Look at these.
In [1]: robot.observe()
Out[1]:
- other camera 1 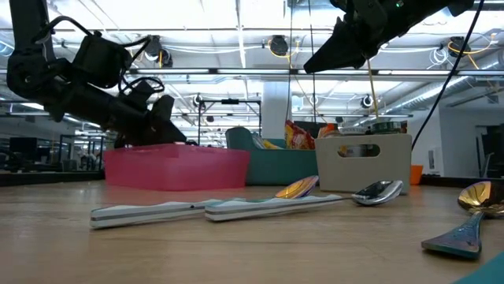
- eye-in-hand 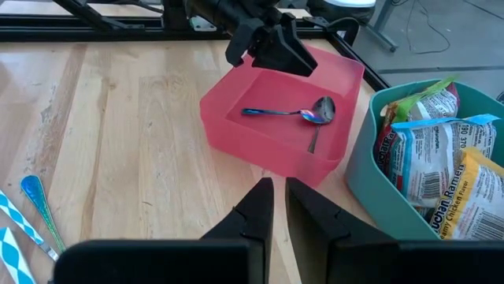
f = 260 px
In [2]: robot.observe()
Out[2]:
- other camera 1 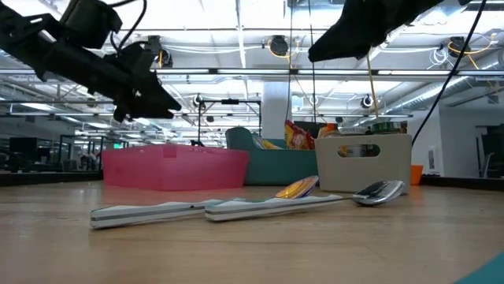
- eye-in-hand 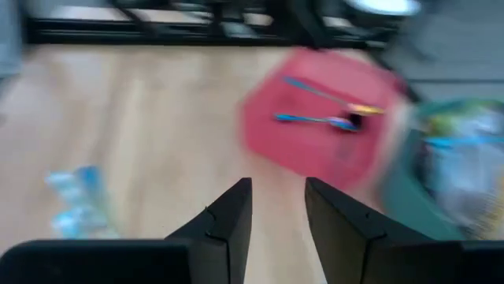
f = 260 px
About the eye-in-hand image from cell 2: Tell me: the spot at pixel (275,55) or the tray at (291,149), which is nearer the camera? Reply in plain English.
The nearer one is the tray at (291,149).
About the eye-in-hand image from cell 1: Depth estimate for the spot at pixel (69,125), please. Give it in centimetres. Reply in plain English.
Looks like 34.9 centimeters.
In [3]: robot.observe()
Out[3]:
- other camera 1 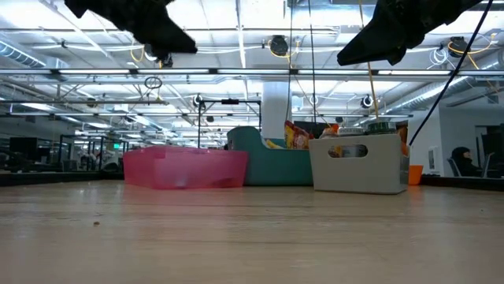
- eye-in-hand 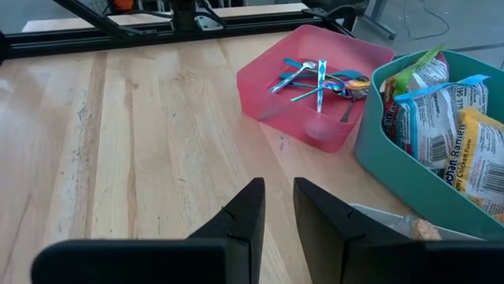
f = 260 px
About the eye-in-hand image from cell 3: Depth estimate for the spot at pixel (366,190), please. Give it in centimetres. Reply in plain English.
Looks like 33.2 centimeters.
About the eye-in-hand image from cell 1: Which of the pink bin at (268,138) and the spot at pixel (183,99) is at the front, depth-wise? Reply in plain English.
The pink bin at (268,138) is the nearer one.
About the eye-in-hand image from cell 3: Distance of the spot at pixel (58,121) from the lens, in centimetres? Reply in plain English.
Maybe 38.4 centimeters.
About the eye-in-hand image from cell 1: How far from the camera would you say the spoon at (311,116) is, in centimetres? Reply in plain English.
Its depth is about 41.5 centimeters.
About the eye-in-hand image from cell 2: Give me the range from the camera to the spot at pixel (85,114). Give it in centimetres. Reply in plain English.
Looks like 38.4 centimeters.
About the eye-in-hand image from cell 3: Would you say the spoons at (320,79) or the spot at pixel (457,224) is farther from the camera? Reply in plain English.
The spoons at (320,79) is the farther one.
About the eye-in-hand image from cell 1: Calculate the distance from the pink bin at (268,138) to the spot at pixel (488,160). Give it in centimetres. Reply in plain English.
Looks like 24.3 centimeters.
